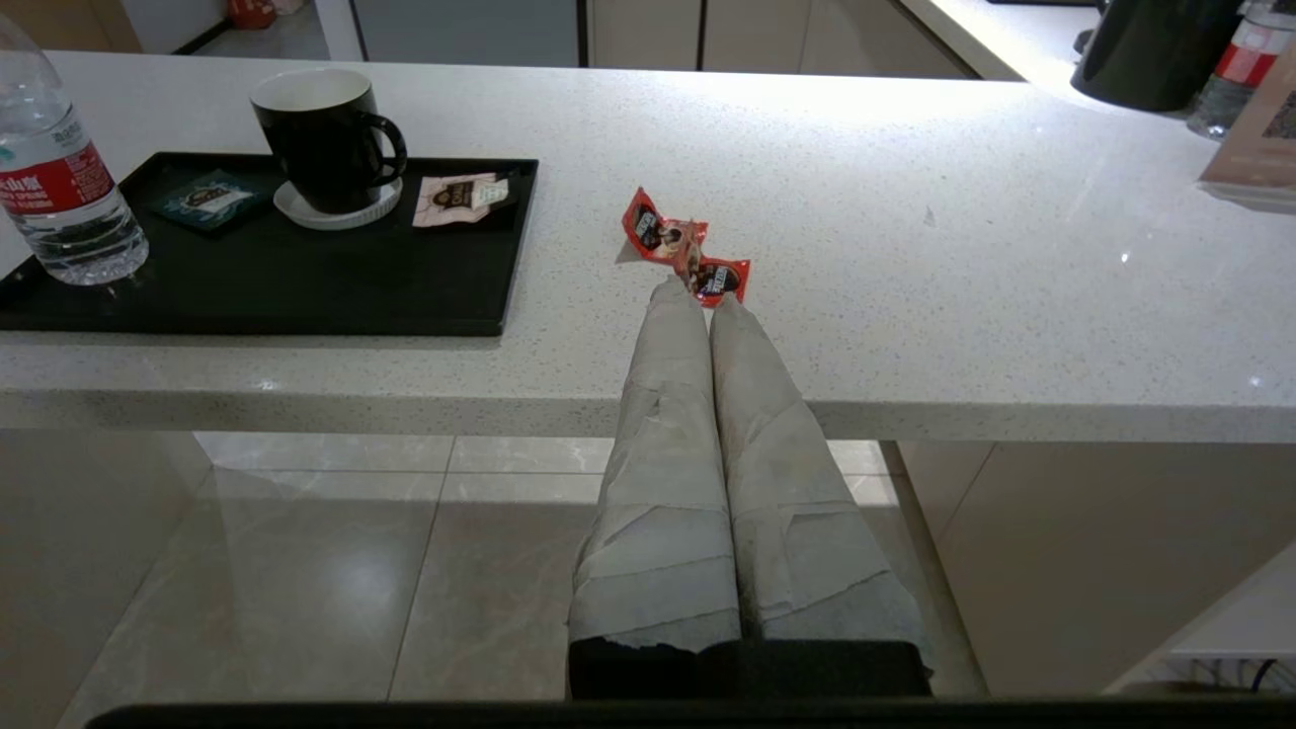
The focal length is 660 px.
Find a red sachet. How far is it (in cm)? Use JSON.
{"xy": [659, 234], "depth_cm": 53.5}
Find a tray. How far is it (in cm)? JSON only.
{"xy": [271, 276], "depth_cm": 48.4}
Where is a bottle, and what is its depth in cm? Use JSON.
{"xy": [61, 198], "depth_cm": 43.8}
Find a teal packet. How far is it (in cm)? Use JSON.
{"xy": [218, 198], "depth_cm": 55.5}
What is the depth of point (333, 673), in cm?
118.2
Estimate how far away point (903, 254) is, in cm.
53.3
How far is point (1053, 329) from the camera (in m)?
0.469
